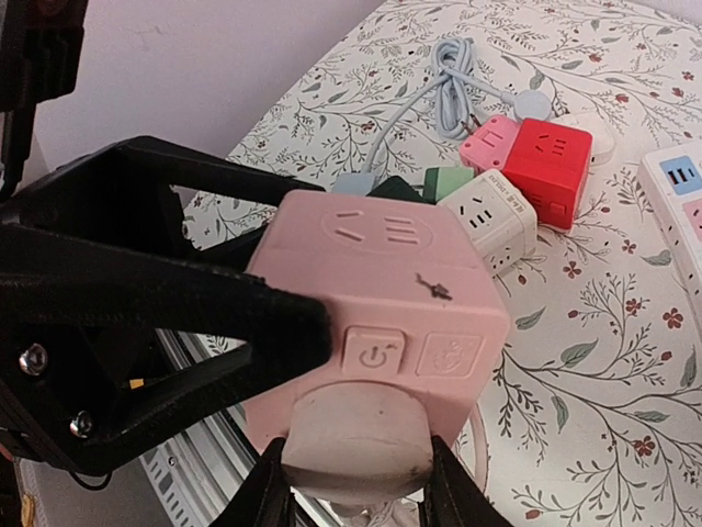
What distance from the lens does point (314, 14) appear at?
1.781ft

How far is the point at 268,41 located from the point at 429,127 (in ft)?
1.088

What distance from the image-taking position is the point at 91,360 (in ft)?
0.235

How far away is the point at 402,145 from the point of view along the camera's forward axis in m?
0.386

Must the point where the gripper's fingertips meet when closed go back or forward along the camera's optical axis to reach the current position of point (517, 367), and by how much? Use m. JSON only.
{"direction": "forward", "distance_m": 0.156}

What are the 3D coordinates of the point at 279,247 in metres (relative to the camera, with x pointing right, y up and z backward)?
(-0.017, 0.003, -0.085)

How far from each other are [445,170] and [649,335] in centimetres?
21.8

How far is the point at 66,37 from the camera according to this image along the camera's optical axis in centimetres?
6.7

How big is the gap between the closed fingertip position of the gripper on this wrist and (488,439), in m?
0.186

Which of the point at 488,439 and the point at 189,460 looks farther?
the point at 189,460

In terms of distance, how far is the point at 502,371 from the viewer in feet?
0.825

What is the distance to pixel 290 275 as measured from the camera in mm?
77

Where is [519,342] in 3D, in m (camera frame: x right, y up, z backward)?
(0.124, -0.060, -0.256)

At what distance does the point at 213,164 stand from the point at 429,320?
0.087m

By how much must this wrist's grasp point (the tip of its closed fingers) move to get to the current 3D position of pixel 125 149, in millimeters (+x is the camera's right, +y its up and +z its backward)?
(-81, 92, -17)

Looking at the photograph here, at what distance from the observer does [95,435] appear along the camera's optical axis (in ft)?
0.226

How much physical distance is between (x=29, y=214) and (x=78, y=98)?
1.505ft

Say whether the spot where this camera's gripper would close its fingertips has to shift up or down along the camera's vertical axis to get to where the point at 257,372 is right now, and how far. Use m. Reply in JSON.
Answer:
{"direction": "up", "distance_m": 0.030}

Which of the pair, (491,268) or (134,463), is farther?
(134,463)

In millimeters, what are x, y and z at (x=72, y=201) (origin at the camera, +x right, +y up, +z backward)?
(-84, 18, -90)

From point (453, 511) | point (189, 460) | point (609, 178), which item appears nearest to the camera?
point (453, 511)

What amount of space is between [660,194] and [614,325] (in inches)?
4.32

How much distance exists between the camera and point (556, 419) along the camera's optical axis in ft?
0.720

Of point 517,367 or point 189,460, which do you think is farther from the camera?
point 189,460

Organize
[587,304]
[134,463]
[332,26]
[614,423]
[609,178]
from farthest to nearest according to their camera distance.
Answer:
1. [332,26]
2. [134,463]
3. [609,178]
4. [587,304]
5. [614,423]

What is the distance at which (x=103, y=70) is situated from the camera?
1.233 ft

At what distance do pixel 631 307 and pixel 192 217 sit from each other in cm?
52.0
